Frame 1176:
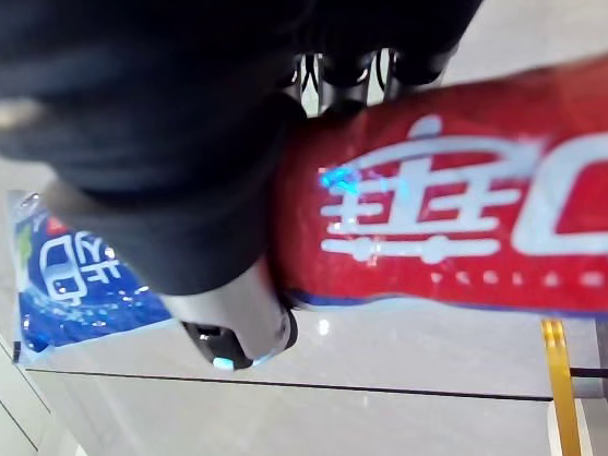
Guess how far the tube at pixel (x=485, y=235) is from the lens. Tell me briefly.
Close to 5.8 centimeters.
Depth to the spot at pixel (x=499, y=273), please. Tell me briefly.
It's roughly 5.8 centimeters from the lens.
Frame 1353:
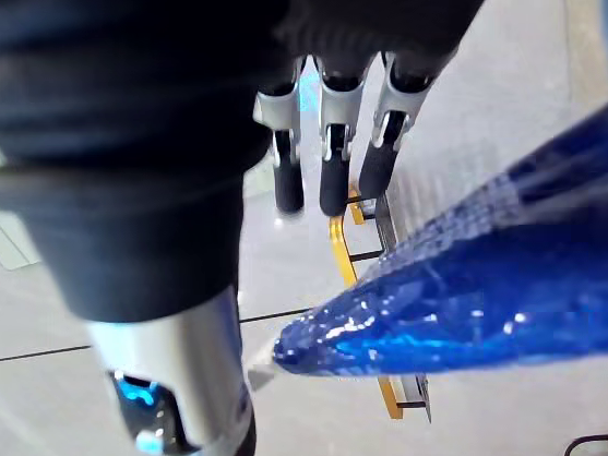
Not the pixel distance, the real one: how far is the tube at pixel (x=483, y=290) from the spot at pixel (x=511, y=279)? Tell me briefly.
approx 0.5 centimeters
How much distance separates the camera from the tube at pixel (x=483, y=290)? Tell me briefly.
Close to 5.6 centimeters.
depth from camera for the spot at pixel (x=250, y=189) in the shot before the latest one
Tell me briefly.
Looks like 6.2 centimeters.
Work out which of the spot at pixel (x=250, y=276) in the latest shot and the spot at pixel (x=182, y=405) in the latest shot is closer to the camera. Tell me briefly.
The spot at pixel (x=182, y=405) in the latest shot is closer to the camera.
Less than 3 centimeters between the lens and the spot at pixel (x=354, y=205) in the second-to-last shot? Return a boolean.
false
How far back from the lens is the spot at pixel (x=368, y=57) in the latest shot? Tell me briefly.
It's roughly 8.2 centimeters from the lens.
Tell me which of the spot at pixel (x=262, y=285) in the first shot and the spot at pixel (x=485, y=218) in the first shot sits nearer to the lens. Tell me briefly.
Going with the spot at pixel (x=485, y=218) in the first shot.
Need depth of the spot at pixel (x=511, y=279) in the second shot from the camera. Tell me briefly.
Looks like 5.4 centimeters.
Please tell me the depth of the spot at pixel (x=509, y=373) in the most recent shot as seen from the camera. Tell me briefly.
Somewhere near 50.0 centimeters.
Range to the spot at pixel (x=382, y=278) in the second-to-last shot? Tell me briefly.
The depth is 7.0 centimeters.
